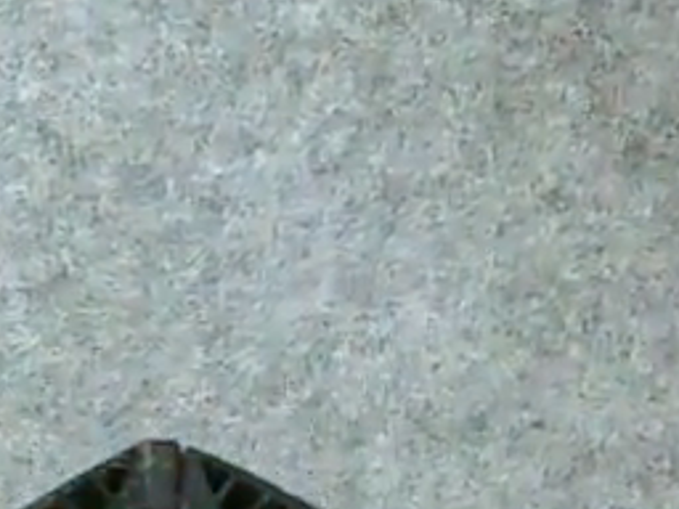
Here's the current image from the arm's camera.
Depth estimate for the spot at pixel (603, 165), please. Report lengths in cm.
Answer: 23.1 cm
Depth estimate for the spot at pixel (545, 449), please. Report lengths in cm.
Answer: 23.3 cm
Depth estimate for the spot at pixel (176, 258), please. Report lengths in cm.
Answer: 23.1 cm
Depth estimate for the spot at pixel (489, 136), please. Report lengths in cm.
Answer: 23.0 cm
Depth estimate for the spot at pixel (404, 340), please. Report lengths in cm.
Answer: 23.2 cm
